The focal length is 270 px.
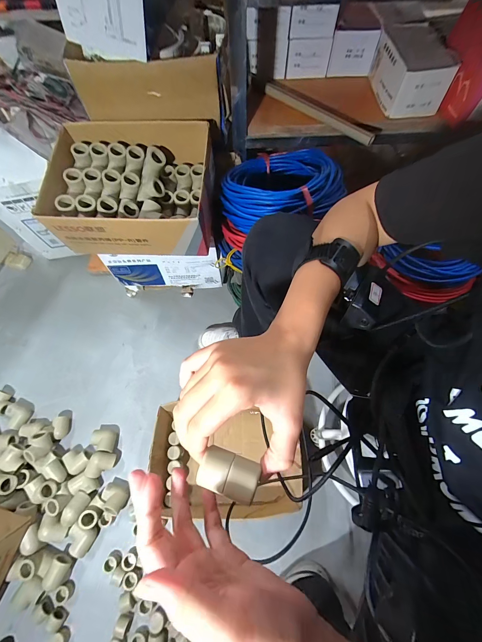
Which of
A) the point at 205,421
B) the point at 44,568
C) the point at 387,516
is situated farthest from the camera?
the point at 44,568

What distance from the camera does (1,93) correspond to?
1.755 feet

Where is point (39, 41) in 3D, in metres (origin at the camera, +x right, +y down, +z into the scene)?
(-0.441, -0.613, 0.594)

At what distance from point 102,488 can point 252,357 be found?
1.960 feet

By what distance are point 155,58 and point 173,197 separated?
21.1cm

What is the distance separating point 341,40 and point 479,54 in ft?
0.790

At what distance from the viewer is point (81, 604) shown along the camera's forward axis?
1.688 feet

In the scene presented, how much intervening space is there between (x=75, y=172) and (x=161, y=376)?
1.574 feet

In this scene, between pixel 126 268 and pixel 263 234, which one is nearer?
pixel 263 234

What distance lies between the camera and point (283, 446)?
18.9cm

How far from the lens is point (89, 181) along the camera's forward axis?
20.24 inches

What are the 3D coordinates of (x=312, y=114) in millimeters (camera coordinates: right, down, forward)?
(146, -422, 553)

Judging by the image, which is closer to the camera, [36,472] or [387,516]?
[387,516]

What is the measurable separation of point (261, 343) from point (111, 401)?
1.972 ft

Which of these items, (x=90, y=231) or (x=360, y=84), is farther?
(x=360, y=84)

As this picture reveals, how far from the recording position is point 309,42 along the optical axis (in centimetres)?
54.2

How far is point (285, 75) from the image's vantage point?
62.8 cm

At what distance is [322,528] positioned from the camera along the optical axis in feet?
1.820

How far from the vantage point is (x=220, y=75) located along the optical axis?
0.475 m

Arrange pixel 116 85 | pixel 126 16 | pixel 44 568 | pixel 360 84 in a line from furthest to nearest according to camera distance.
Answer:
pixel 360 84 → pixel 44 568 → pixel 116 85 → pixel 126 16

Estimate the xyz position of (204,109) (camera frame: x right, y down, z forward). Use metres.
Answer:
(-0.071, -0.408, 0.522)

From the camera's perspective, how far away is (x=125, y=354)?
2.373 feet

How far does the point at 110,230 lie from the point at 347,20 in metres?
0.574
